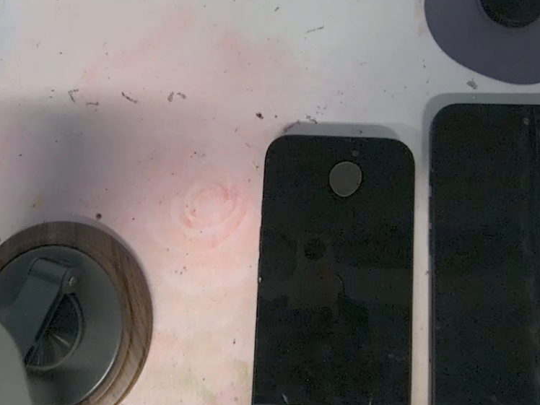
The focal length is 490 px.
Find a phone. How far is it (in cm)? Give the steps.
Pixel: (332, 344)
Endpoints: (257, 307), (411, 315)
Span in the image = sqrt((411 - 257)^2 + (315 - 307)^2) = 154 px
Physical span: about 7.2 cm
Depth = focal length * physical span / span in the image = 490 * 7.2 / 154 = 22.9 cm
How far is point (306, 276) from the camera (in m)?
0.233
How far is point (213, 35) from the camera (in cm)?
26.2
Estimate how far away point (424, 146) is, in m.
0.245
